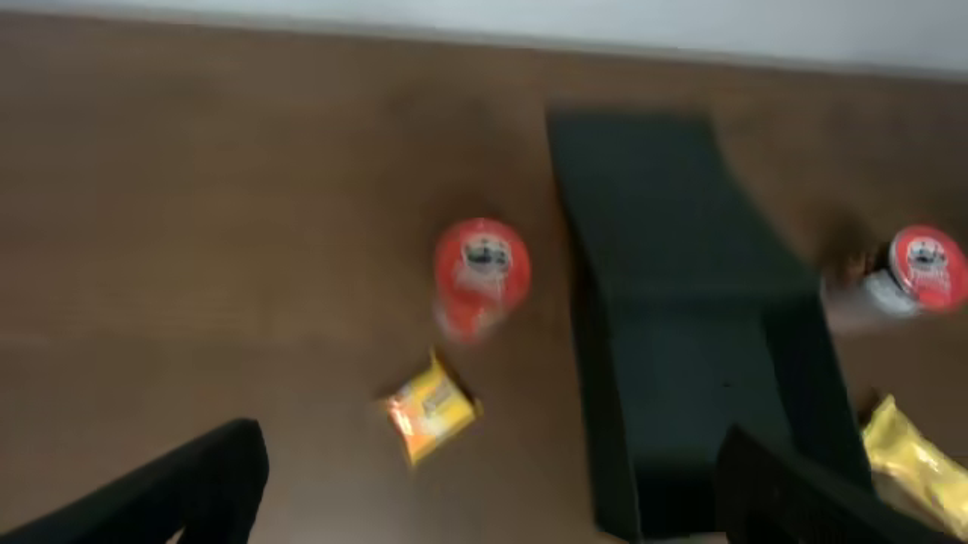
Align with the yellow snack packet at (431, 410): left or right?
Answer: left
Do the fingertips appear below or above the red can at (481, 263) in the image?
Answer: Below.
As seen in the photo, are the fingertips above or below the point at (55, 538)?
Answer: Above.
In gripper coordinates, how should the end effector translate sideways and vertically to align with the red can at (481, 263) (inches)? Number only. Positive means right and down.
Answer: [-0.2, 3.3]
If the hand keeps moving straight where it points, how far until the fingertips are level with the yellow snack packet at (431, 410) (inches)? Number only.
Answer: 9.2
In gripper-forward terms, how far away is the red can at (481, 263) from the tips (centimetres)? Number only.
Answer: 26.4
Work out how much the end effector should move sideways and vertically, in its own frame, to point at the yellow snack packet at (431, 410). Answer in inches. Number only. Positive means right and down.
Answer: [-1.8, 7.9]
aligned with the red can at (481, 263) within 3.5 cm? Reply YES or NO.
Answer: NO.
